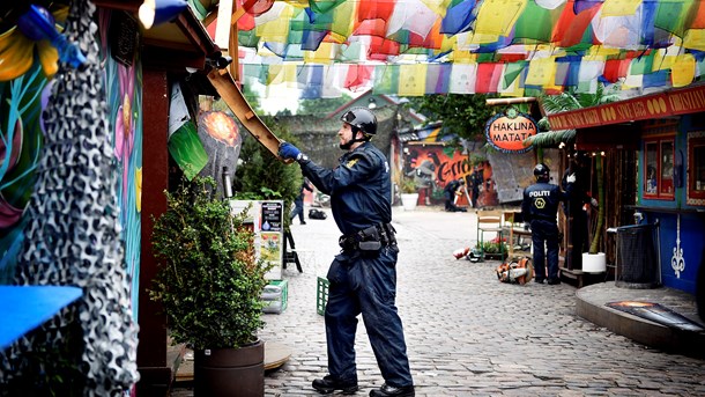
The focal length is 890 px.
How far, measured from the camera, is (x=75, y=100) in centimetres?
346

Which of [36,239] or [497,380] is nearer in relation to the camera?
[36,239]

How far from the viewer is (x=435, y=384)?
791 cm

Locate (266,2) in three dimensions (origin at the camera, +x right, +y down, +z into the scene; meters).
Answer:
(-0.93, -2.12, 9.69)

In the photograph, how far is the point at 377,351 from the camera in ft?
24.2

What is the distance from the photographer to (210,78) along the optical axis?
27.8 ft

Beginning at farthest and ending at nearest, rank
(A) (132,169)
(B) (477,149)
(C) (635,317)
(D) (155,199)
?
(B) (477,149)
(C) (635,317)
(D) (155,199)
(A) (132,169)

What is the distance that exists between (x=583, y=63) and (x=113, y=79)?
11410 mm

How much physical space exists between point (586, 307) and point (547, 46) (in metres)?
4.32

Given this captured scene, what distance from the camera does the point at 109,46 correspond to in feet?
16.9

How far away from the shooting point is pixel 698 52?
12883 millimetres

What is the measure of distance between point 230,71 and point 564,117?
23.2ft

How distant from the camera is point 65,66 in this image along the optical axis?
11.3 feet

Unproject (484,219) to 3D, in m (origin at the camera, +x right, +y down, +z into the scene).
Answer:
(3.07, 0.48, 20.72)

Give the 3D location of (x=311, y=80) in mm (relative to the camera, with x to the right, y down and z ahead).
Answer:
(-770, -2212, 16750)

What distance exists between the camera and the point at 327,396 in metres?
7.50

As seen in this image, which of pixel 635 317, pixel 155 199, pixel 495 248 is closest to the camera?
pixel 155 199

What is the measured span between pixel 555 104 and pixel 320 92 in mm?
6310

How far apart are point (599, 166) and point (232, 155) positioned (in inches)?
339

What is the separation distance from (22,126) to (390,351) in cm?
390

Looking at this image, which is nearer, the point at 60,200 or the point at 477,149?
the point at 60,200

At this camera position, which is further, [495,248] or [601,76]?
[495,248]

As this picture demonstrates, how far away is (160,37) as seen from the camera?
6637 mm
